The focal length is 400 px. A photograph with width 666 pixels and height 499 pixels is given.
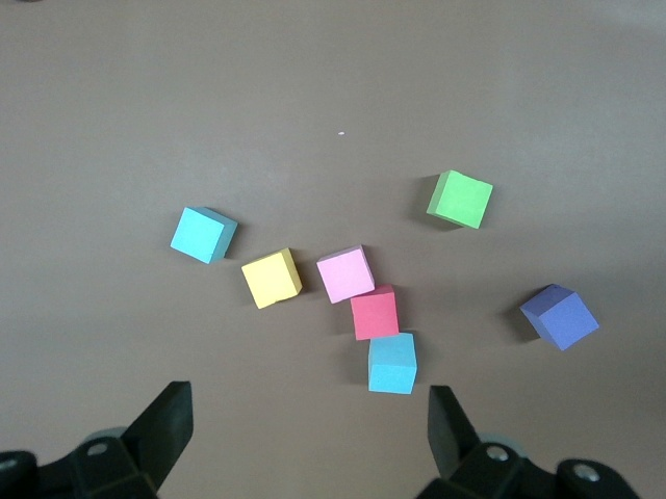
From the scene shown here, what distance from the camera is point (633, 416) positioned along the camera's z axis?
60.9 cm

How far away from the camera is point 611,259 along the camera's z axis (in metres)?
0.585

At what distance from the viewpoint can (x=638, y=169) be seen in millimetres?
569

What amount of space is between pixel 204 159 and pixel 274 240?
0.517 feet

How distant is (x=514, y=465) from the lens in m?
0.100

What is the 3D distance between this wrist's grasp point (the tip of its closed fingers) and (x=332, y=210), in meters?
0.449

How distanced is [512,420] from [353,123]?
20.13 inches

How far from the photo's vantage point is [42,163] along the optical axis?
0.606m

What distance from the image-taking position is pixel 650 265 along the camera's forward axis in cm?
58.3

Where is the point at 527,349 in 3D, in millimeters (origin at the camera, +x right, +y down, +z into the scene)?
(288, 145, 606)

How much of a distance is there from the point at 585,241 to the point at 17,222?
33.78 inches

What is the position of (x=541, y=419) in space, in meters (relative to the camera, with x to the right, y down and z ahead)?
(0.316, 0.255, 0.616)

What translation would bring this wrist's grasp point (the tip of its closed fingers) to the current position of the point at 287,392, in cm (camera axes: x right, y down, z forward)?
(-6.6, 15.4, 46.5)

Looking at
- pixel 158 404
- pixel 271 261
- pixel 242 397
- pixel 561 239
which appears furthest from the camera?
pixel 242 397

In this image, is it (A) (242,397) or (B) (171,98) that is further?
(A) (242,397)

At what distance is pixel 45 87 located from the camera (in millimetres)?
593

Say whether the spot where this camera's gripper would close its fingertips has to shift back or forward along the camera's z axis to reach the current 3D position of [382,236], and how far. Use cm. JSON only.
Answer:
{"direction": "forward", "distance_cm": 43.2}

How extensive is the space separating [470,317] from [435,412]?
49.5cm

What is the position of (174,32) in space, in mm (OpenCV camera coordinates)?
(-233, -319, 576)

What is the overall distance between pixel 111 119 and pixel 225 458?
0.556 metres

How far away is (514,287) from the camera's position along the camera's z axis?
1.956 feet

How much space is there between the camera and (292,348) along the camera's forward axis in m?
0.621

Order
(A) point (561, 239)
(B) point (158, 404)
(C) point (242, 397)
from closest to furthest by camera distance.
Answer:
(B) point (158, 404) → (A) point (561, 239) → (C) point (242, 397)

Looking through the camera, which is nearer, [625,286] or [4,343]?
[625,286]

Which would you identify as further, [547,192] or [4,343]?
[4,343]

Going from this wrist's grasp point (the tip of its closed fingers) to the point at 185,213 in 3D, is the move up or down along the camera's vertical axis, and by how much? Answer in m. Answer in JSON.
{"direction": "up", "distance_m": 0.117}

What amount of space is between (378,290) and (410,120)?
0.812 feet
